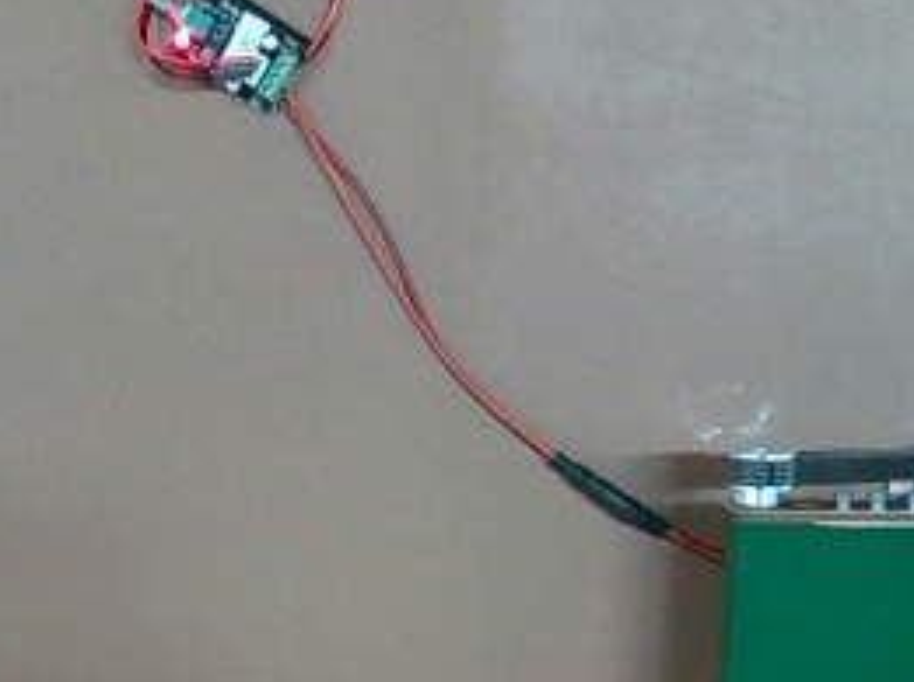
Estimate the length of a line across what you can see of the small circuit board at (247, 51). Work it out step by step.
Real size ≈ 5.0 cm
Endpoints: (183, 9), (288, 79)
Size in pixels = √((288 − 183)² + (79 − 9)²) = 126 px
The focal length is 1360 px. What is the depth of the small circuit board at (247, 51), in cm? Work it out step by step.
Distance from the camera = focal length × real size / size in pixels = 1360 × 5.0 / 126 = 54.0 cm
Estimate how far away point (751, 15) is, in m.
0.56
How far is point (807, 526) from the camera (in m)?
0.53
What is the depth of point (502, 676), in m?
0.61
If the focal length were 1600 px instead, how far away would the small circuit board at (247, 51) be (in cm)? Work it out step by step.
Distance from the camera = focal length × real size / size in pixels = 1600 × 5.0 / 126 = 63.5 cm
